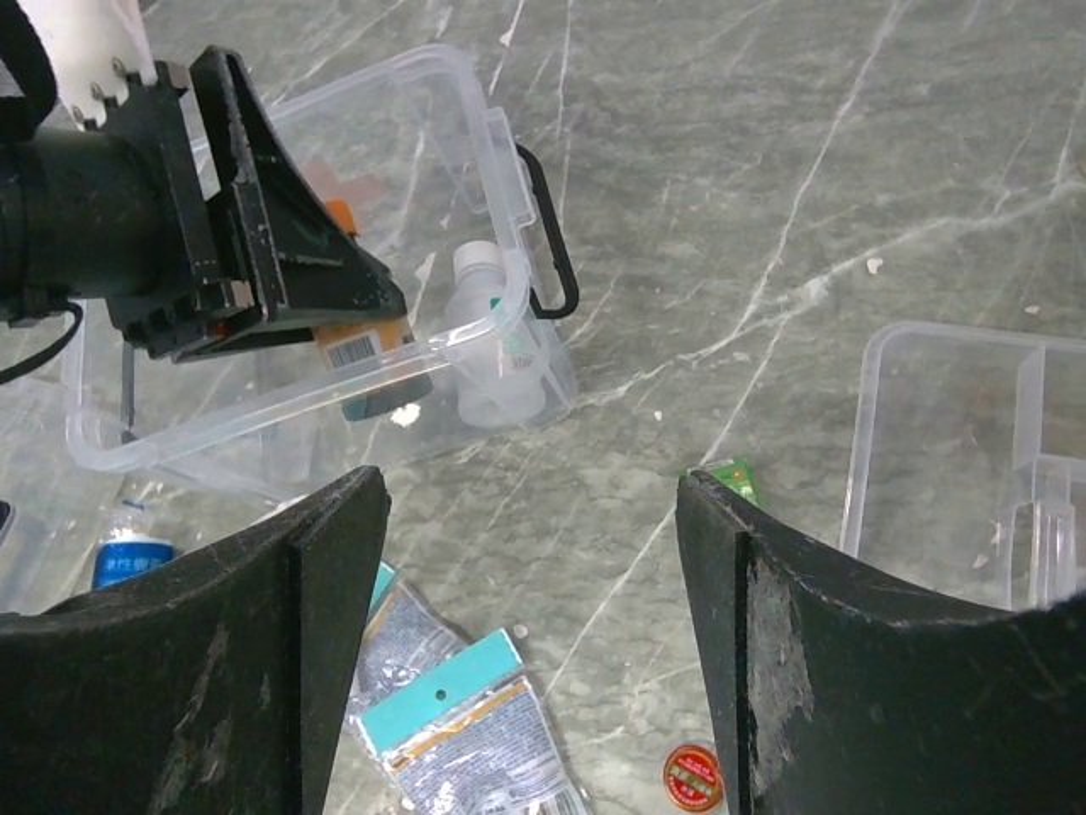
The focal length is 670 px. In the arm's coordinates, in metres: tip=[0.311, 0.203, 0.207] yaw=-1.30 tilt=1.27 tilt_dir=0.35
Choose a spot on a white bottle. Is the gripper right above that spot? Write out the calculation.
White bottle: pixel (499, 377)
Spot straight below the gripper: (653, 581)
Offset right in the picture ≈ -0.056 m
Offset up in the picture ≈ 0.082 m
Picture right, in the arm's axes = (cos(yaw), sin(yaw)) = (cos(-1.30), sin(-1.30)) = (0.267, -0.964)
Picture up, in the arm's axes = (-sin(yaw), cos(yaw)) = (0.964, 0.267)
Move = offset right · picture right + offset up · picture up = -0.056 · (0.267, -0.964) + 0.082 · (0.964, 0.267) = (0.064, 0.076) m
New position = tip + move = (0.311, 0.203) + (0.064, 0.076) = (0.375, 0.279) m
Distance to move = √(0.064² + 0.076²) = 0.099 m
Lined up (within 0.02 m)? 0.099 ≥ 0.02, so no
